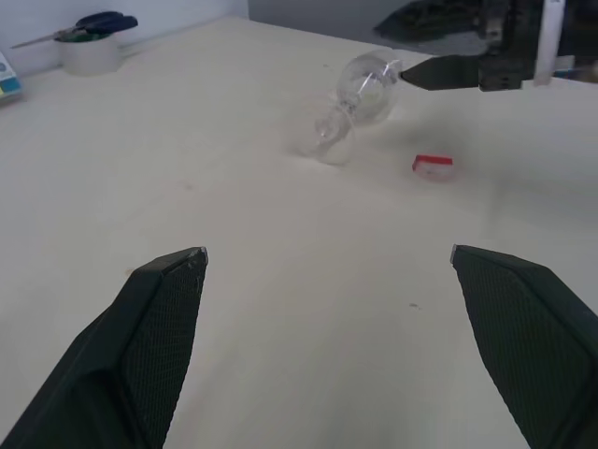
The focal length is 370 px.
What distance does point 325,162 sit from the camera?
0.354 m

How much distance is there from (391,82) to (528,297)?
1.210ft

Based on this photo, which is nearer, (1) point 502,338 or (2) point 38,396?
(2) point 38,396

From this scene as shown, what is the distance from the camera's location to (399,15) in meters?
0.258

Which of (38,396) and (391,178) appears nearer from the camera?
(38,396)

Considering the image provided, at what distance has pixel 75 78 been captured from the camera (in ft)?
1.689

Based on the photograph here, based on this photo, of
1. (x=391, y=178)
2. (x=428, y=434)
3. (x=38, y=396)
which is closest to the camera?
(x=38, y=396)

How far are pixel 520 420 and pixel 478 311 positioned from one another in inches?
0.97

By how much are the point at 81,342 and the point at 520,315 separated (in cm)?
8.2

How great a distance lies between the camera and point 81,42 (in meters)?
0.496

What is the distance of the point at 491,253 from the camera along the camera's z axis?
91 mm

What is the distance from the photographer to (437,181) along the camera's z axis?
1.091ft

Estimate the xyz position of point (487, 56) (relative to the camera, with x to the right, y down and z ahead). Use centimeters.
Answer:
(12.9, -11.7, 24.9)

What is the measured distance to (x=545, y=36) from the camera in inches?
8.74

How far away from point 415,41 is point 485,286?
23.2 centimetres

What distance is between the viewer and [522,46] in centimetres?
23.3

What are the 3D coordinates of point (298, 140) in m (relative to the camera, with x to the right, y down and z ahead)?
(-0.001, -0.088, 0.376)
